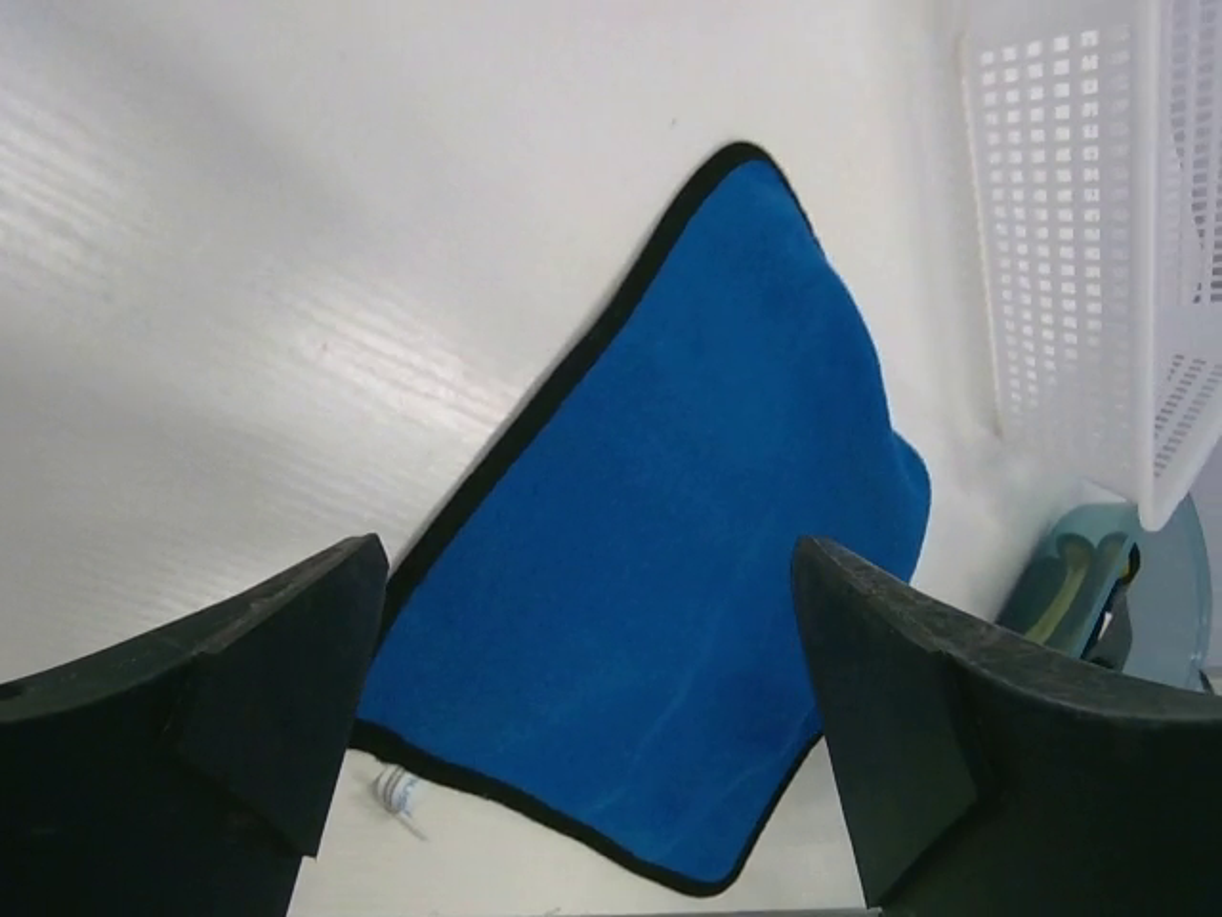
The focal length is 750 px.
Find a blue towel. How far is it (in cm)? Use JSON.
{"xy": [592, 667], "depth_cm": 30.3}
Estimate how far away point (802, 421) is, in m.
0.351
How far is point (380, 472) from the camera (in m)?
0.231
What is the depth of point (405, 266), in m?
0.223
